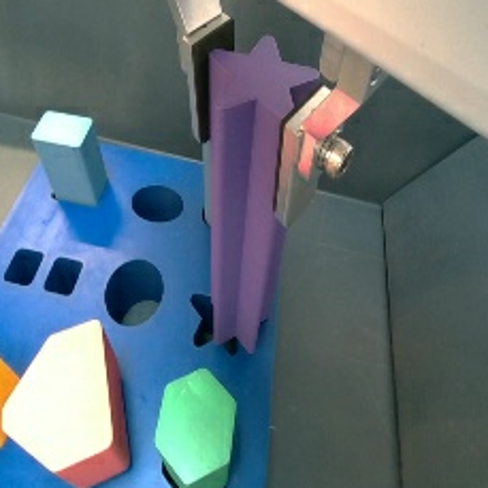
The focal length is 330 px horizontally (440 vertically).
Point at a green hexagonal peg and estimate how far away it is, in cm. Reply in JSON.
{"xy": [197, 425], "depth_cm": 16.0}
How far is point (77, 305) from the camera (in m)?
0.240
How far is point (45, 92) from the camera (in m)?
0.388
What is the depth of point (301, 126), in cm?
10.7
